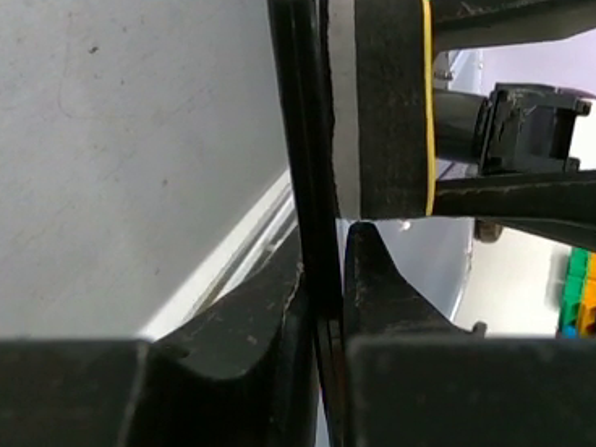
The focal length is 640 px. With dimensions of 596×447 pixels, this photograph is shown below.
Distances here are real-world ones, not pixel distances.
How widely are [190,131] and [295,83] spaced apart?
0.194 m

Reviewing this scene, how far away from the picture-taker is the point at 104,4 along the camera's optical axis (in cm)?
20.9

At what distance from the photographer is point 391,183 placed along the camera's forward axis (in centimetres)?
10.0

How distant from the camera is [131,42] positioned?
0.225 m

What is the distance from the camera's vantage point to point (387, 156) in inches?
3.88

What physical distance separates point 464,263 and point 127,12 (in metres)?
0.905

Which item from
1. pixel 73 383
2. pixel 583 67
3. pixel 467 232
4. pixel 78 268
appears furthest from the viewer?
pixel 467 232

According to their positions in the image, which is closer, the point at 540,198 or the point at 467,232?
the point at 540,198

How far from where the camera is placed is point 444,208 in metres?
0.121

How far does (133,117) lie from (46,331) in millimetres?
79

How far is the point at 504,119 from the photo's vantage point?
1.605 feet

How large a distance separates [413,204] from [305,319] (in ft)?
0.083

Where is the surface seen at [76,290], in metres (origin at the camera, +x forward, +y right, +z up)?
(0.233, -0.076, -0.023)

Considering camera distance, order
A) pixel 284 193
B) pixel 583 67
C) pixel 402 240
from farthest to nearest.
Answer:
1. pixel 583 67
2. pixel 402 240
3. pixel 284 193

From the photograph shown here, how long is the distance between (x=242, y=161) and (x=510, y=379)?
28.7 centimetres

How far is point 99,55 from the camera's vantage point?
214mm

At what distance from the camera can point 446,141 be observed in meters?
0.528

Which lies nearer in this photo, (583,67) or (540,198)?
(540,198)

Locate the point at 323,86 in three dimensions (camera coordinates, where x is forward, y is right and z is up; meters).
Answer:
(0.085, 0.003, 0.018)

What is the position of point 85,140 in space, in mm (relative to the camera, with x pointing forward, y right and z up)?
(217, -70, 28)

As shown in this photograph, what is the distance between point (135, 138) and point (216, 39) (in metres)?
0.061

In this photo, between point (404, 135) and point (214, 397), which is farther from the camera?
point (404, 135)

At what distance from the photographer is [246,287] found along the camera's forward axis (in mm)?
103
